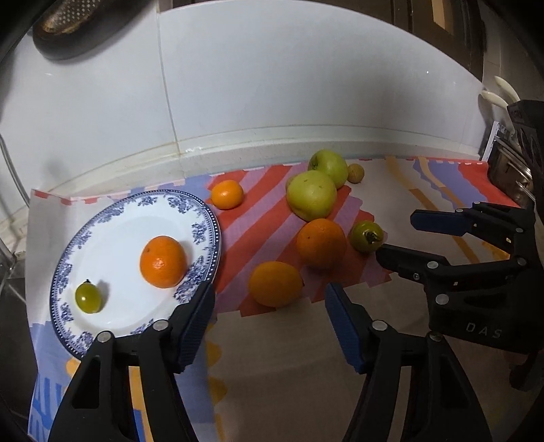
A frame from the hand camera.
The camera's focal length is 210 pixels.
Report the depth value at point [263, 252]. 18.5 cm.
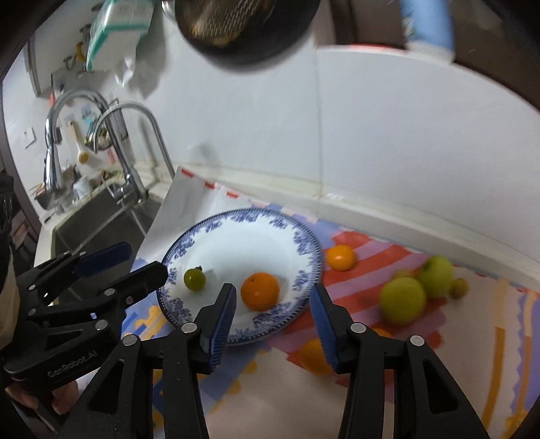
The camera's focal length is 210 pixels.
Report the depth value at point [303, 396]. 14.3 cm.
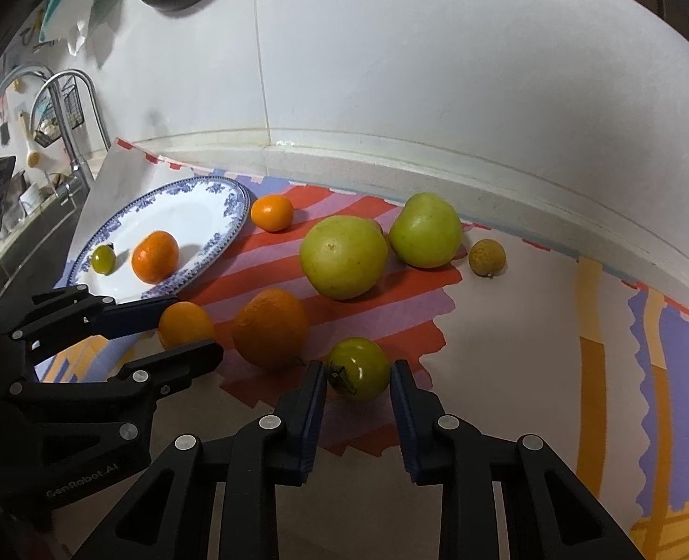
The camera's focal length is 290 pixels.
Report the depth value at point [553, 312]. 16.0 cm.
